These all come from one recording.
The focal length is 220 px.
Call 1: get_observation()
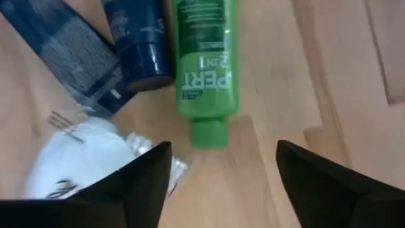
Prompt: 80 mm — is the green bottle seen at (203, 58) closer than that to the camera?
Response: no

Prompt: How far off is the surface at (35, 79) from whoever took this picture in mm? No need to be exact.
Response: 146

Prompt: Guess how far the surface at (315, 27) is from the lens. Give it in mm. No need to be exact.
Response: 138

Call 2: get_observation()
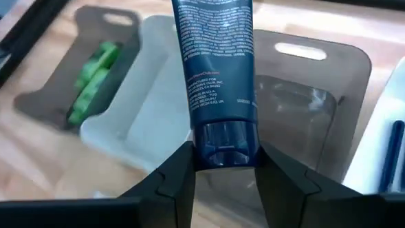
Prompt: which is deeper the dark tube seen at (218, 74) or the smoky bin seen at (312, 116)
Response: smoky bin

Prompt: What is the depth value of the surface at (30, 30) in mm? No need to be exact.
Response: 509

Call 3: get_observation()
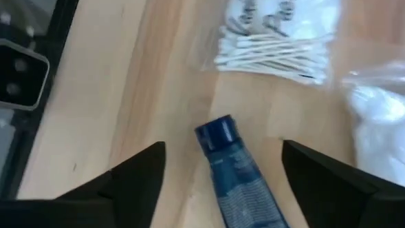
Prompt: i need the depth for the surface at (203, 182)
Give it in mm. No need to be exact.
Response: 171

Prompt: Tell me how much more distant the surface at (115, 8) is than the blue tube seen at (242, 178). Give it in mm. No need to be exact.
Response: 51

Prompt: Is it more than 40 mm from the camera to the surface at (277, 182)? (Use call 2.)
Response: yes

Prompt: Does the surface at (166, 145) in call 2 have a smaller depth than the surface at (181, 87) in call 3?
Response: no

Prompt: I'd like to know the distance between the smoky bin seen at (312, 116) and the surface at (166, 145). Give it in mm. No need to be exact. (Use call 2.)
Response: 200

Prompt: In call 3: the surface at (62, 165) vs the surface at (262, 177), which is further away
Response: surface at (62, 165)

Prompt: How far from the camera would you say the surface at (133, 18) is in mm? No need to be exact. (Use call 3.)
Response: 196

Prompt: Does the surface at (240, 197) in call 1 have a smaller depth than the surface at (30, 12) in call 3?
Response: yes

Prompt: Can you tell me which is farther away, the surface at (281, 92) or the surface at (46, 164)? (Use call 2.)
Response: surface at (46, 164)

